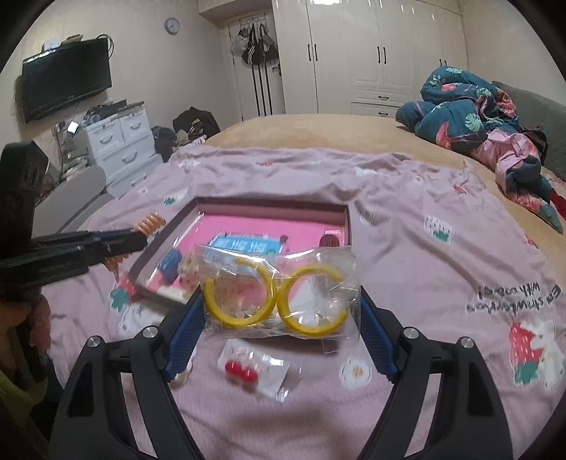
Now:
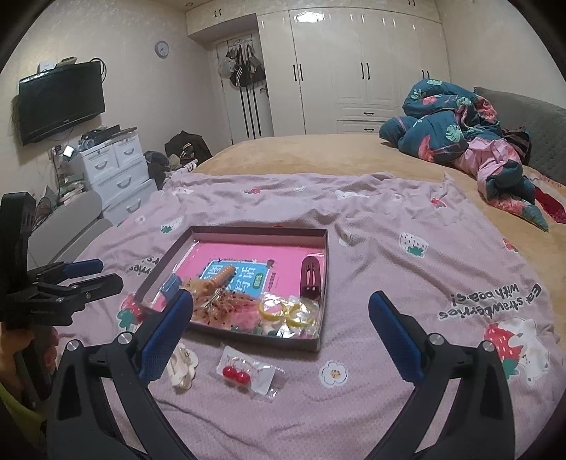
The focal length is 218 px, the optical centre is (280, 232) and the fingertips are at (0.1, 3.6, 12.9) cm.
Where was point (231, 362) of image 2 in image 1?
[235, 355]
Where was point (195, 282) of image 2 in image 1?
[197, 258]
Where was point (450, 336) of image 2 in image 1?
[477, 332]
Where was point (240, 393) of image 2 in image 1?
[245, 392]
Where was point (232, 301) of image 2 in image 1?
[238, 281]
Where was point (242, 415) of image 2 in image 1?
[247, 418]
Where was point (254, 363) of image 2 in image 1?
[263, 358]
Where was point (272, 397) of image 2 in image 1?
[283, 399]
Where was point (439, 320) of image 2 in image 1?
[467, 313]
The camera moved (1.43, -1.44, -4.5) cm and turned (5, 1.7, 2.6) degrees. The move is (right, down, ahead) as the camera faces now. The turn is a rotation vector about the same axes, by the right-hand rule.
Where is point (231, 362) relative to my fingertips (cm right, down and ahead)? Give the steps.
Match in image 1: (235, 355)
Lens distortion: too large to triangulate
Estimated depth: about 22.0 cm
Right of the camera: about -5.9 cm
Down from the camera: about 15.3 cm
Offset = (right, down, depth) - fingertips = (-5.9, 15.3, 22.0) - (0.1, 3.6, 12.9) = (-6.0, 11.7, 9.1) cm
Would the fingertips close on that exact spot? no
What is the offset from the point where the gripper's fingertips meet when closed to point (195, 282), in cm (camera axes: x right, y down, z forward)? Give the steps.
Match in image 1: (197, 258)
Lens distortion: small
Without the rotation = (197, 258) rotated by (-5, -1.7, -2.6) degrees = (190, 282)
Shift in x = 190 - 195 = -5 px, too small to triangulate
Estimated depth: about 33.0 cm
Right of the camera: about -14.0 cm
Down from the camera: about 8.1 cm
Offset = (right, down, depth) - fingertips = (-14.0, 8.1, 33.0) - (0.1, 3.6, 12.9) = (-14.1, 4.5, 20.1) cm
Would the fingertips close on that exact spot? no
